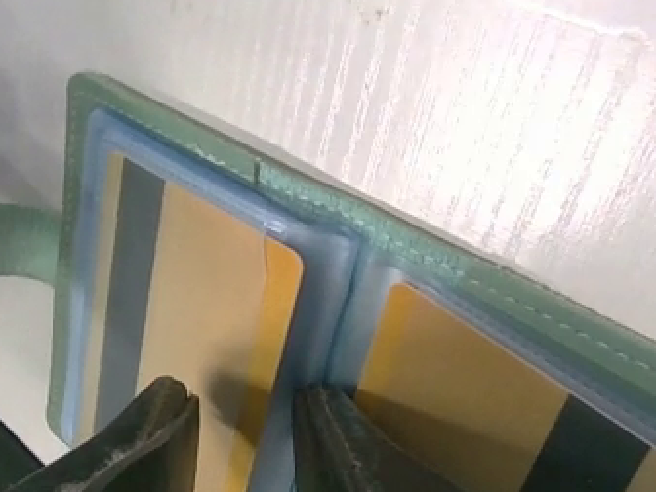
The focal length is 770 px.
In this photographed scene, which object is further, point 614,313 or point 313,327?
point 313,327

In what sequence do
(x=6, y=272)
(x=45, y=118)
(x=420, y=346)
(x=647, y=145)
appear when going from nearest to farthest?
(x=647, y=145), (x=420, y=346), (x=45, y=118), (x=6, y=272)

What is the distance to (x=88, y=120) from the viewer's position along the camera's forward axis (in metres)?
0.172

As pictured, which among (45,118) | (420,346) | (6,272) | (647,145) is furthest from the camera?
(6,272)

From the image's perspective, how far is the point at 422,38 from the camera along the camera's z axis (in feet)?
0.400

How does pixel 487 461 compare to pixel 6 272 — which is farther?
pixel 6 272

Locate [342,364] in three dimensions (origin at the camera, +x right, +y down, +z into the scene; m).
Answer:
(0.003, 0.022, 0.141)

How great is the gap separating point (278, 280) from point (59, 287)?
7.8 centimetres

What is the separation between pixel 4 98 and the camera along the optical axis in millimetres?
193

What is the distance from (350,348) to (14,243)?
106 mm

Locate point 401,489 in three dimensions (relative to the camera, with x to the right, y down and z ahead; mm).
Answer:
(9, 28, 87)

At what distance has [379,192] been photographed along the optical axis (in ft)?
0.433

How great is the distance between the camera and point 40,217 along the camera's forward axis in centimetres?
19.3

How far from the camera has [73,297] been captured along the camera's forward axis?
186 mm

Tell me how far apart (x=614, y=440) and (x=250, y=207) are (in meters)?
0.073

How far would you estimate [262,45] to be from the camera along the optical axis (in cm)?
14.1

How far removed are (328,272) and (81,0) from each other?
8.6 centimetres

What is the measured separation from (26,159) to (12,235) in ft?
0.068

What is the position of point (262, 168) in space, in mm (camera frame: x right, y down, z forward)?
(-12, -14, 143)

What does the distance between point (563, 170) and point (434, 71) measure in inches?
0.99

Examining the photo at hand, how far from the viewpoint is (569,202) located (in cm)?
11.4

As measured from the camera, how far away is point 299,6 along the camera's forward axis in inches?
5.28
